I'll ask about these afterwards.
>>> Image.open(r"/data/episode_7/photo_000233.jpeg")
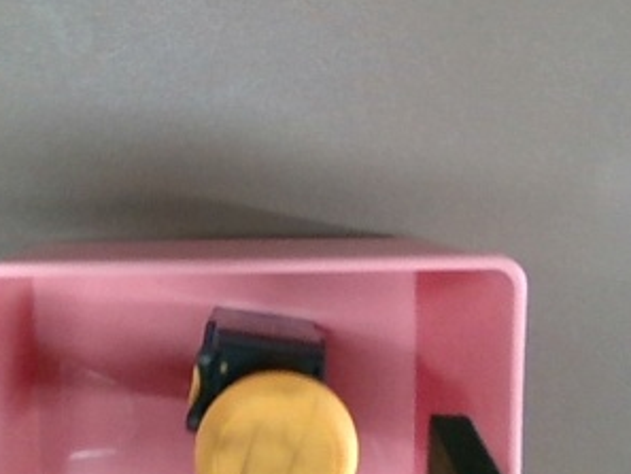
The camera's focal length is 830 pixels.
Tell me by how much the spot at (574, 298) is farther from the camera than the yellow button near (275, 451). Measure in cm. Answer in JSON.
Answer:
{"result_cm": 9.5}
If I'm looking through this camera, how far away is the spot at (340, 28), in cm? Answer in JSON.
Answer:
{"result_cm": 26.6}
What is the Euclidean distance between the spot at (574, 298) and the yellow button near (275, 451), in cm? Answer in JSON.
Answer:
{"result_cm": 14.0}
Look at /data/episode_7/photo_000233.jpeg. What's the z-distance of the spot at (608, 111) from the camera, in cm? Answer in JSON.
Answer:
{"result_cm": 28.5}
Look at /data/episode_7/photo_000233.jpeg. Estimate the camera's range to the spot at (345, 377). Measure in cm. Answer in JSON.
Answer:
{"result_cm": 28.4}
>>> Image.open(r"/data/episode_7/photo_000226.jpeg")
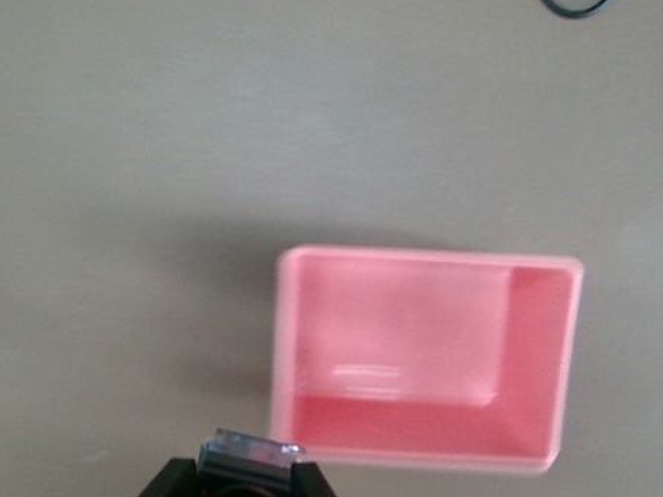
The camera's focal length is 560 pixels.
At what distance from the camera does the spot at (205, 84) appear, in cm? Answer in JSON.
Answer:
{"result_cm": 33.1}
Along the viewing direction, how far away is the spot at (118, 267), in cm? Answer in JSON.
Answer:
{"result_cm": 33.8}
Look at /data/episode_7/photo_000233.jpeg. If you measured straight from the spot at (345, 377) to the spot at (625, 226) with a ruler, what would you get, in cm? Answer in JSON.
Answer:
{"result_cm": 10.9}
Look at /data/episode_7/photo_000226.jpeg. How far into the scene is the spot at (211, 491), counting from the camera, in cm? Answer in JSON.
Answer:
{"result_cm": 15.2}
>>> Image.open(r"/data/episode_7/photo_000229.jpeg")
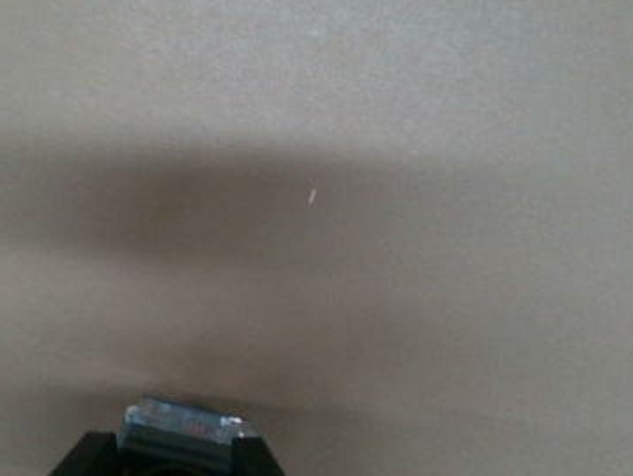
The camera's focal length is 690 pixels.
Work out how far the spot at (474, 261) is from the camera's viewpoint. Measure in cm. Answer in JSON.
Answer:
{"result_cm": 20.4}
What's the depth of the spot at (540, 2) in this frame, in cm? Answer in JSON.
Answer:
{"result_cm": 19.3}
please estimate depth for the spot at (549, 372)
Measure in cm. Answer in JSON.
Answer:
{"result_cm": 21.1}
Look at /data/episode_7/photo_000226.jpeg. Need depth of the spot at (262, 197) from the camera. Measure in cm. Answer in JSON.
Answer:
{"result_cm": 33.9}
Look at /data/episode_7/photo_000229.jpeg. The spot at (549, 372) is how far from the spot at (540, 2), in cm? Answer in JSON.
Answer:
{"result_cm": 10.5}
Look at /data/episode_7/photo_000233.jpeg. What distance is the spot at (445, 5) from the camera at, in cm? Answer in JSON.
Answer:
{"result_cm": 27.0}
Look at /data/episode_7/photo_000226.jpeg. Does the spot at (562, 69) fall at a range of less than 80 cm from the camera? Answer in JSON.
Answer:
{"result": true}
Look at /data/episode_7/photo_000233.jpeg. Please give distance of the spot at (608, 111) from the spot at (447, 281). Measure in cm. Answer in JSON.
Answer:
{"result_cm": 8.7}
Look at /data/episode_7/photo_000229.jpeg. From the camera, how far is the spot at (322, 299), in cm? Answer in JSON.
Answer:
{"result_cm": 20.2}
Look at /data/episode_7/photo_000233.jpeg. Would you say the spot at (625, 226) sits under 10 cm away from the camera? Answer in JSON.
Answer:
{"result": false}
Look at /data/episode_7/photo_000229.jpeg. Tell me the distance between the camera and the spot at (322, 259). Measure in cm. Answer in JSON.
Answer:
{"result_cm": 20.0}
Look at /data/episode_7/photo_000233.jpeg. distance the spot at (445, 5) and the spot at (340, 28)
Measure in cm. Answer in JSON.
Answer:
{"result_cm": 3.6}
